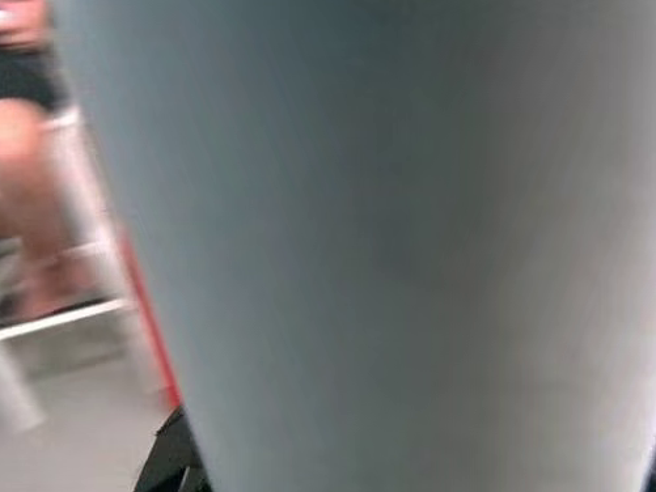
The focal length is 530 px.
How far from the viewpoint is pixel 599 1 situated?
3.7 centimetres

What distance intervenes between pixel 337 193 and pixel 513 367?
0.024 meters

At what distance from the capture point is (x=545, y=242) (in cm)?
4.4

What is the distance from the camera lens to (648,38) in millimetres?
38

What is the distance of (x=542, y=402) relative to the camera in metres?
0.051

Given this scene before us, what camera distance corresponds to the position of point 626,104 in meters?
0.040

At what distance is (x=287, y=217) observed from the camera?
0.148ft

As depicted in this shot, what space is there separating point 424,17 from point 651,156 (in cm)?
2.2

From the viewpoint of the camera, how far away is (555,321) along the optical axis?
4.7 cm

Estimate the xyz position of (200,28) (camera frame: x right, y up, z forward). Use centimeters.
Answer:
(-0.9, 1.6, 4.0)

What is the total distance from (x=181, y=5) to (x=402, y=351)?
3.4 centimetres

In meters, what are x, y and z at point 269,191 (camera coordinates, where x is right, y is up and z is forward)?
(-0.005, 0.004, 0.044)

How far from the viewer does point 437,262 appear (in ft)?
0.147

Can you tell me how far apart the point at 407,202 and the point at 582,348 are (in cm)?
2.3

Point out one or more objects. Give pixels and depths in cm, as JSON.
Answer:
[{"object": "leg", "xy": [385, 272], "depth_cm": 4.6}]
